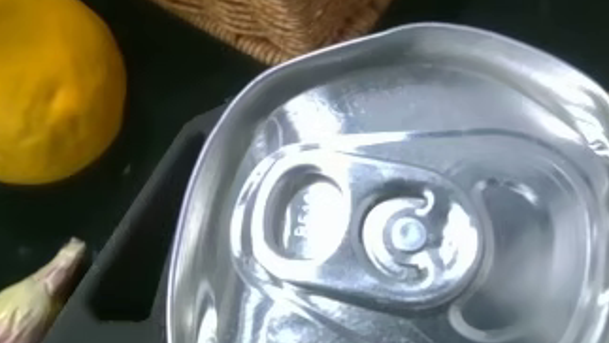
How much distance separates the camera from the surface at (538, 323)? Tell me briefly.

7.6 centimeters from the camera.

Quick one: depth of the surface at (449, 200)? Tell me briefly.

It's about 8.2 centimeters away.

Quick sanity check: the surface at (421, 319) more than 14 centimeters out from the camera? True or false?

False

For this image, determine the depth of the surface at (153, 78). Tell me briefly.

Somewhere near 25.4 centimeters.

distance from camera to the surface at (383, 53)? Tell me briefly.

The surface at (383, 53) sits about 9.0 centimeters away.

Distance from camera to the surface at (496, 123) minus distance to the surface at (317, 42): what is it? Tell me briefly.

Close to -13.6 centimeters.

